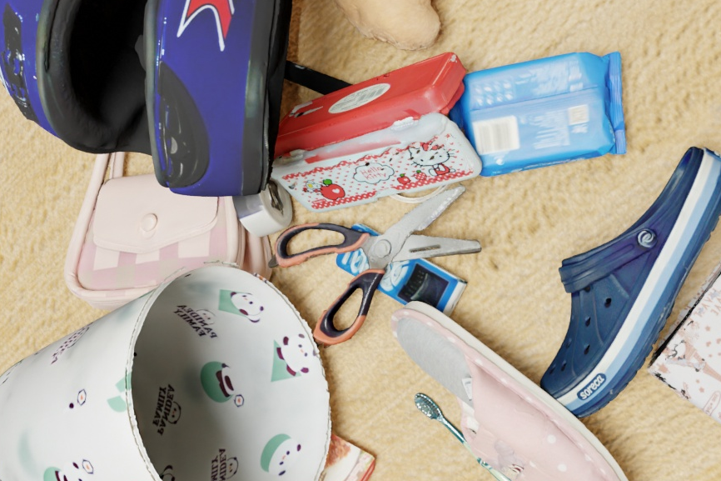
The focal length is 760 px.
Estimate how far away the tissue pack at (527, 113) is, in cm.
68.0
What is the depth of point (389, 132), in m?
0.656
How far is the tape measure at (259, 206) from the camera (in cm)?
74.7
